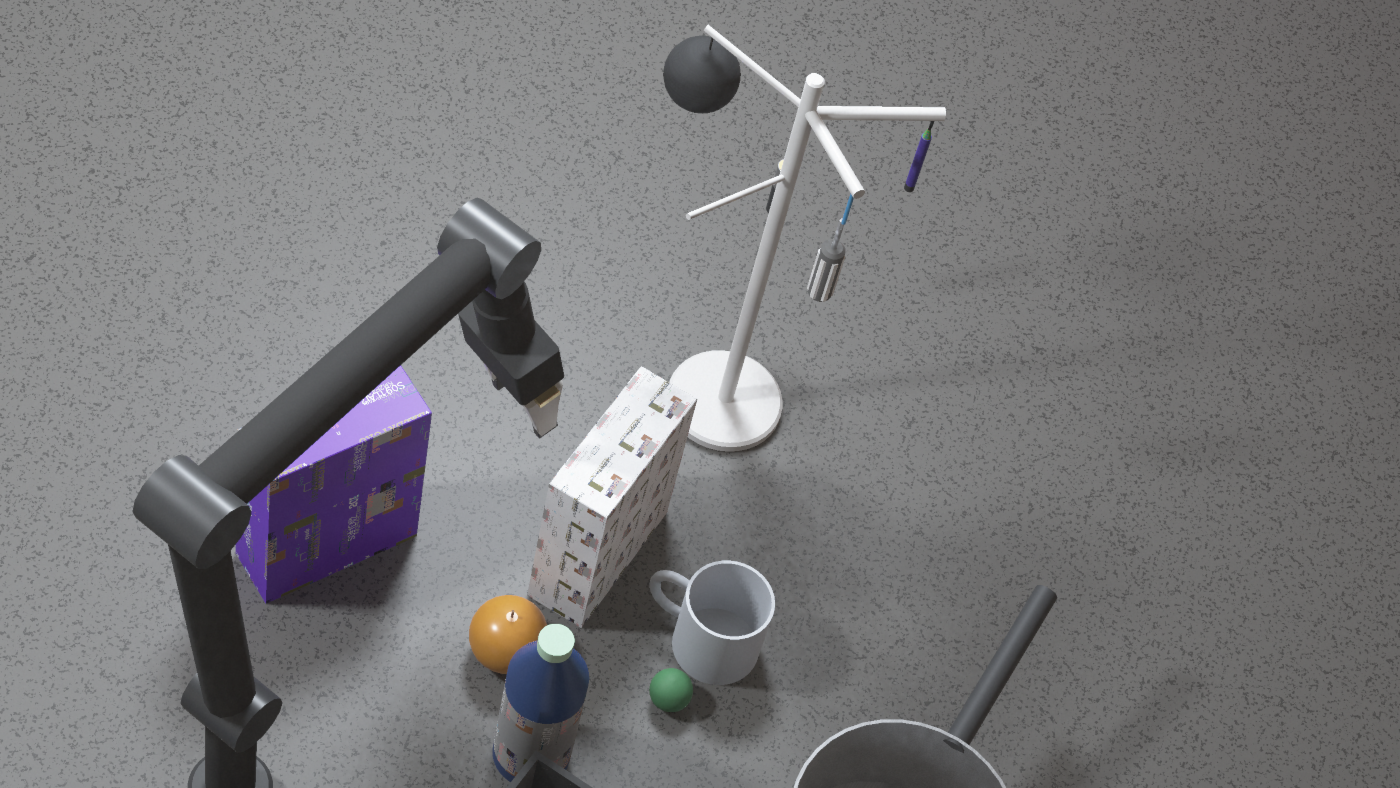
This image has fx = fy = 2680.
**Question:** Tell me how far into the scene the bottle located at (541,702) sits, measured from the camera.
**Answer:** around 2.24 m

**Question:** Tell me how far into the scene the pen located at (918,161) sits, measured from the camera.
**Answer:** around 2.33 m

**Question:** Tell me how far into the scene the point at (185,575) sits, measured from the camera.
**Answer:** around 1.91 m

**Question:** Tell me how far into the scene the box located at (342,494) sits, measured from the camera.
**Answer:** around 2.35 m

**Question:** Tell me how far into the scene the point at (165,703) sits, measured from the camera.
**Answer:** around 2.36 m

**Question:** Tell me how far into the scene the point at (260,633) sits, measured from the camera.
**Answer:** around 2.41 m

